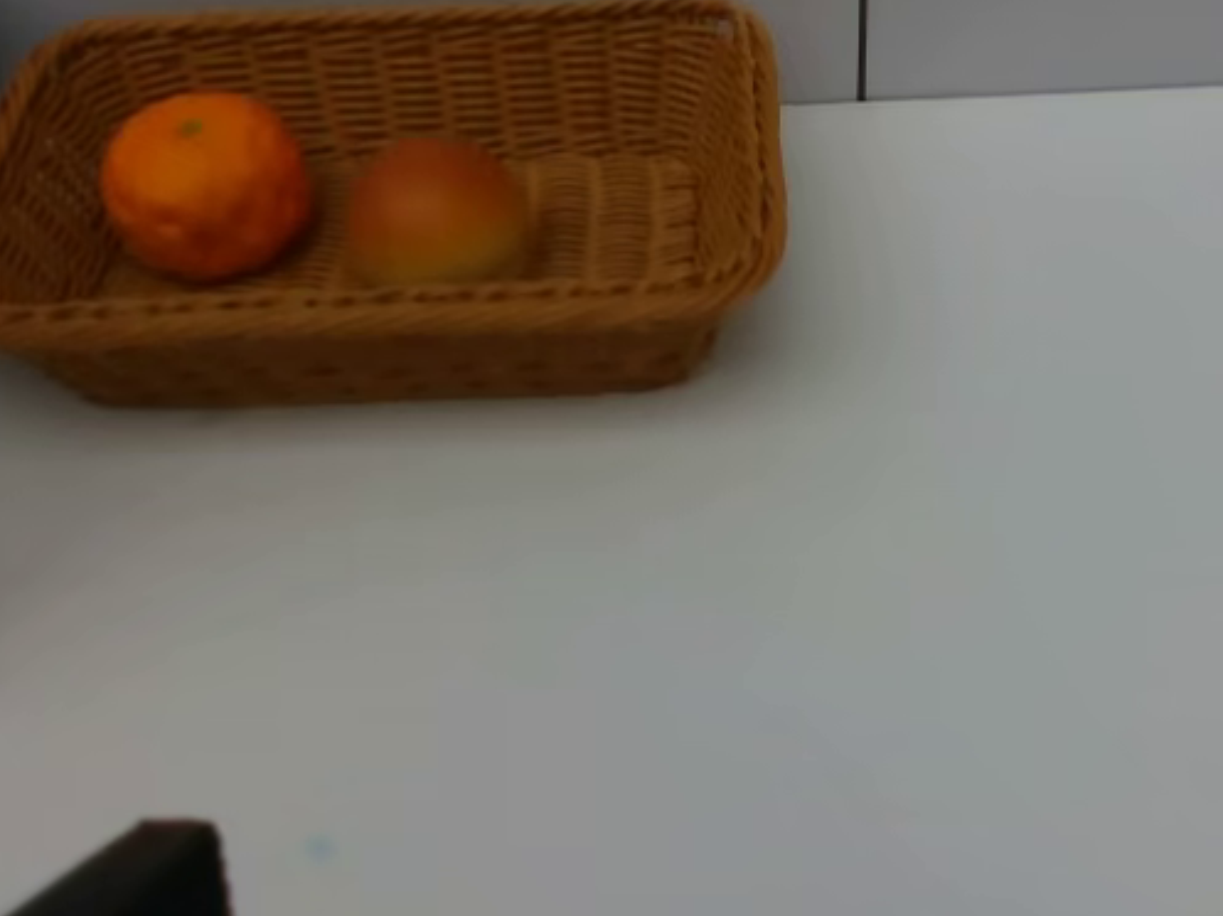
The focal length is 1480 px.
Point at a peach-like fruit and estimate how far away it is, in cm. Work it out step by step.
Pixel: (434, 208)
Edges: (342, 218), (528, 201)
Apparent size = sqrt((528 - 342)**2 + (218 - 201)**2) = 187 px
Actual size ~ 6.5 cm
Depth = focal length * actual size / apparent size = 1480 * 6.5 / 187 = 51.4 cm
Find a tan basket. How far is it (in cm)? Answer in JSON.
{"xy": [749, 161], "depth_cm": 52.0}
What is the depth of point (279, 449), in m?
0.51
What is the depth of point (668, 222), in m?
0.57
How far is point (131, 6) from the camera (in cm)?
59.7
